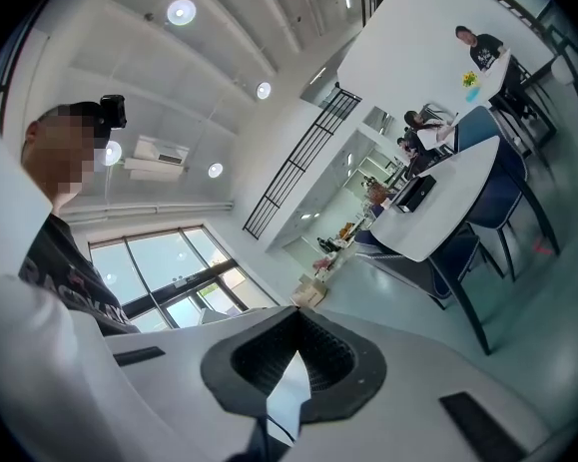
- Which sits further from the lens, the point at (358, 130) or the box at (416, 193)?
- the point at (358, 130)
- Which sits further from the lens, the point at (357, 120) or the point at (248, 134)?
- the point at (248, 134)
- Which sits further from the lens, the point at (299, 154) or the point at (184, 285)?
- the point at (299, 154)
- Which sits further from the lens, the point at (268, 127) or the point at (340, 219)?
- the point at (340, 219)
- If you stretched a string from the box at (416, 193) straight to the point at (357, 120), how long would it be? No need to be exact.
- 4.6 m
